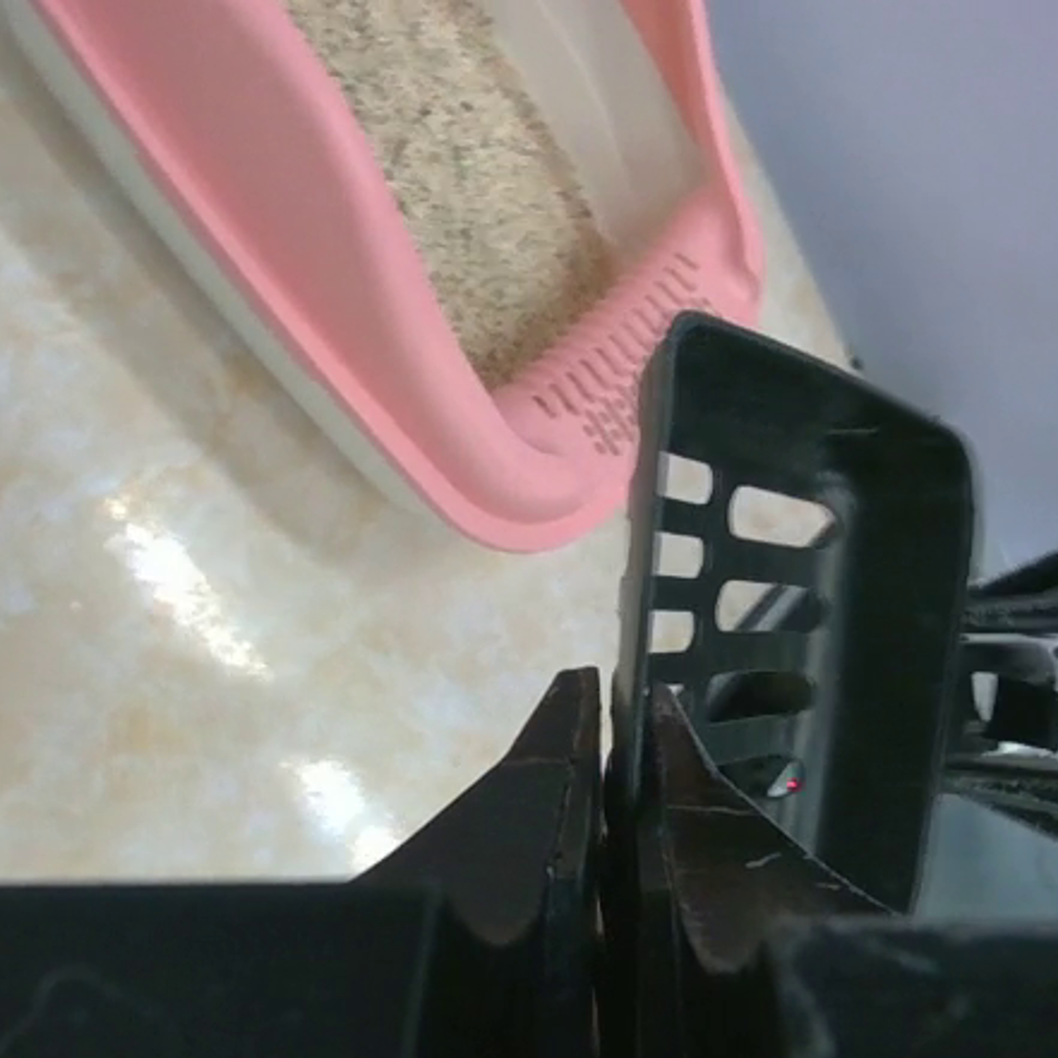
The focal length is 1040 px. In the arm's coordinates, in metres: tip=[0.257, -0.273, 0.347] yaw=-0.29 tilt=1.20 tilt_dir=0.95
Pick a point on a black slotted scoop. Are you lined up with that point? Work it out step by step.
Black slotted scoop: pixel (802, 490)
Going straight down, the gripper lands at: (68, 761)
Gap right in the image ≈ 0.042 m
Gap up in the image ≈ 0.041 m
Image right, in the arm's axes = (cos(yaw), sin(yaw)) = (cos(-0.29), sin(-0.29)) = (0.958, -0.286)
Image up, in the arm's axes = (-sin(yaw), cos(yaw)) = (0.286, 0.958)
Move = gap right × image right + gap up × image up = 0.042 × (0.958, -0.286) + 0.041 × (0.286, 0.958) = (0.052, 0.027) m
New position = tip + move = (0.257, -0.273) + (0.052, 0.027) = (0.309, -0.246) m
Distance to move = √(0.052² + 0.027²) = 0.059 m
Lined up (within 0.02 m)? 0.059 ≥ 0.02, so no
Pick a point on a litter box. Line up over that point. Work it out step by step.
Litter box: pixel (202, 97)
Going straight down, the gripper lands at: (68, 761)
Gap right in the image ≈ -0.007 m, after correcting for the viewing angle (in raw pixels, the point is right of the landing spot)
Gap up in the image ≈ 0.220 m
Image right, in the arm's axes = (cos(yaw), sin(yaw)) = (cos(-0.29), sin(-0.29)) = (0.958, -0.286)
Image up, in the arm's axes = (-sin(yaw), cos(yaw)) = (0.286, 0.958)
Move = gap right × image right + gap up × image up = -0.007 × (0.958, -0.286) + 0.220 × (0.286, 0.958) = (0.056, 0.213) m
New position = tip + move = (0.257, -0.273) + (0.056, 0.213) = (0.313, -0.060) m
Distance to move = √(0.056² + 0.213²) = 0.220 m
Lined up already (within 0.02 m)? 0.220 ≥ 0.02, so no
